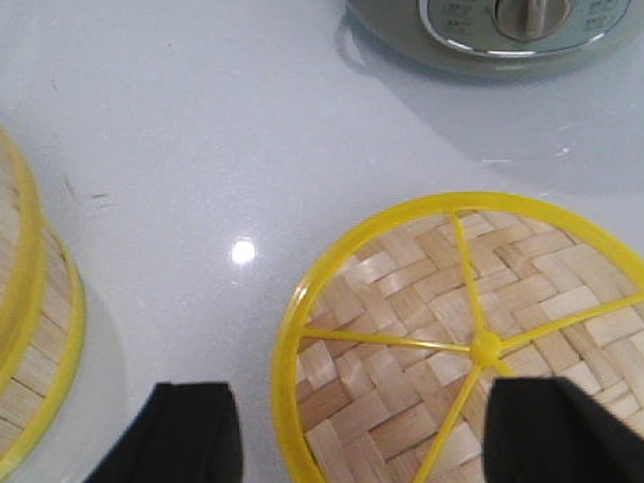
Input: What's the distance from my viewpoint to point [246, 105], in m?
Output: That's 0.484 metres.
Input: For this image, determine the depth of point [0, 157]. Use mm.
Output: 353 millimetres or so.
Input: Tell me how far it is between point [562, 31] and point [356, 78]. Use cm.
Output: approx 14.6 centimetres
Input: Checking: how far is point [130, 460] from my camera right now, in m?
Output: Looks like 0.086 metres.
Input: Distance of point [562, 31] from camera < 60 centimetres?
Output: yep
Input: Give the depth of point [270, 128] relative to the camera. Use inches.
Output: About 18.6 inches from the camera.
